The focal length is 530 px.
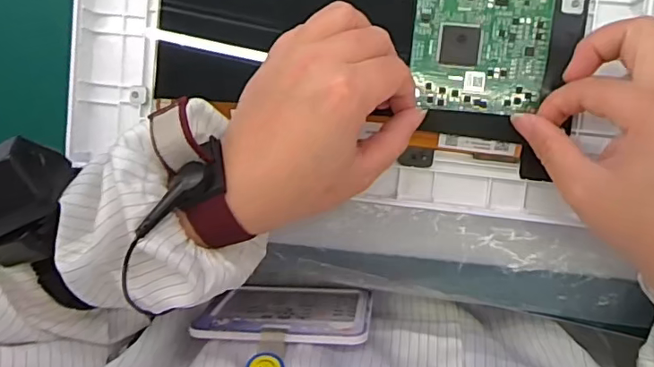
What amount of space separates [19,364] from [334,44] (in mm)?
215

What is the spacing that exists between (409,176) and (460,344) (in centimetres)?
9.8

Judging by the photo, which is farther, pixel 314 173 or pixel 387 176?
pixel 387 176

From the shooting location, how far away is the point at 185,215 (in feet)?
0.774

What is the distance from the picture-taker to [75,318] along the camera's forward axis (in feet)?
0.895

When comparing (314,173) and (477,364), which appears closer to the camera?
(314,173)

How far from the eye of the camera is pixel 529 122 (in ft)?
0.838

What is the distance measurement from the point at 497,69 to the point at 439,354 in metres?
0.157

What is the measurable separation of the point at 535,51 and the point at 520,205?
0.082 meters

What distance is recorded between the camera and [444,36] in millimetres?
279

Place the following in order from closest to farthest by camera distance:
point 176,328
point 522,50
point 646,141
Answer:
point 646,141 < point 522,50 < point 176,328

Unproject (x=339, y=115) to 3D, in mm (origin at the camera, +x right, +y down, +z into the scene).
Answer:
(5, -29, 221)

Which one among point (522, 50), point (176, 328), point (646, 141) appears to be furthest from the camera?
point (176, 328)

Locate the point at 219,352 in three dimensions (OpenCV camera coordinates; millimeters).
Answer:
(-56, 88, 274)

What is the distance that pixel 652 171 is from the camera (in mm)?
212

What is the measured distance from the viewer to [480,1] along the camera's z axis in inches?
10.86

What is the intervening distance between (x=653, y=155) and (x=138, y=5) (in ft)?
0.902

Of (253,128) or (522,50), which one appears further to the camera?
(522,50)

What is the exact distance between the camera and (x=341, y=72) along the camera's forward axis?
0.222 metres

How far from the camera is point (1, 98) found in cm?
39.8

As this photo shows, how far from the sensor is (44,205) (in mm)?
229

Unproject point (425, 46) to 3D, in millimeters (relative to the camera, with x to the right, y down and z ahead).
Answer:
(53, -73, 281)

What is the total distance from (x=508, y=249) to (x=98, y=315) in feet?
0.746
